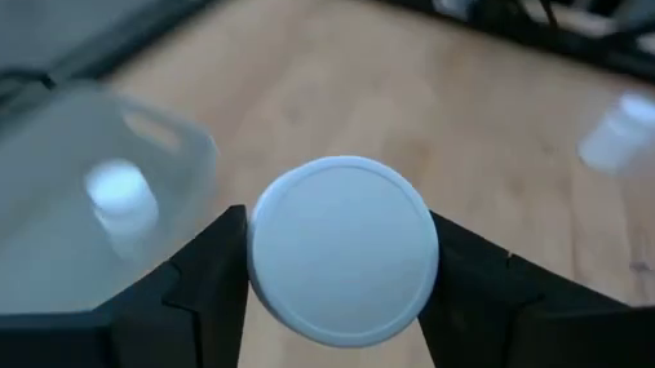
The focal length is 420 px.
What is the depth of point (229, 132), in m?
0.440
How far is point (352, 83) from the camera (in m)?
0.525
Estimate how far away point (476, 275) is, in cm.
6.8
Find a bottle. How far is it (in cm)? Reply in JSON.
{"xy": [118, 190], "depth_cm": 27.7}
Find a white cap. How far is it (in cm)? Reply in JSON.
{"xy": [343, 229], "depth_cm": 8.0}
